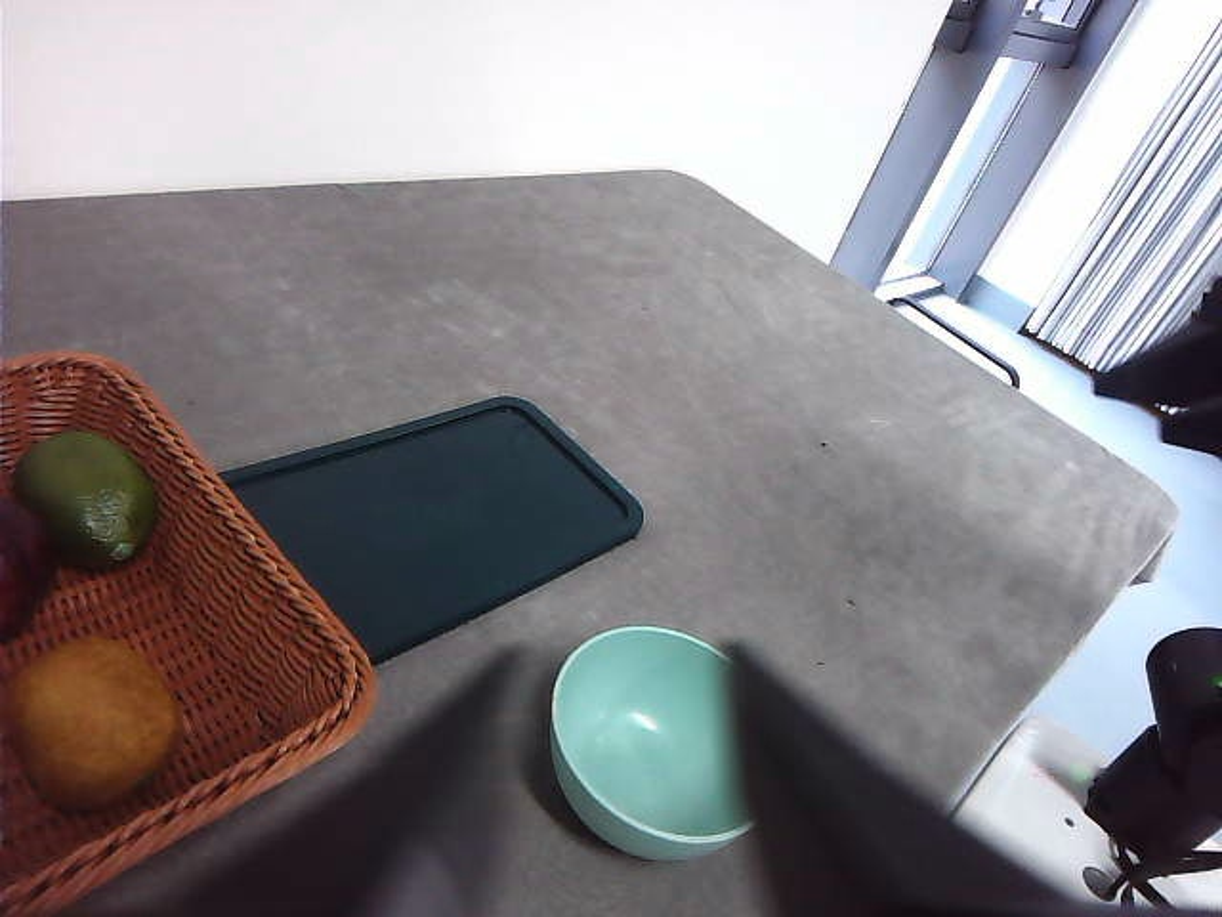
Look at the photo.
**Question:** For the basket at 264,669 to end up horizontally centred in the image, which way sideways does it need to move?
**Answer:** right

**Question:** Which direction, right or left, gets the basket at 264,669 over to the red apple?
**Answer:** left

**Question:** Is the green fruit at 79,478 on the right-hand or left-hand side of the basket at 264,669 in this picture?
**Answer:** left

**Question:** The green fruit at 79,478 won't move. To reach it, does the basket at 264,669 go up or down in the image?
**Answer:** up

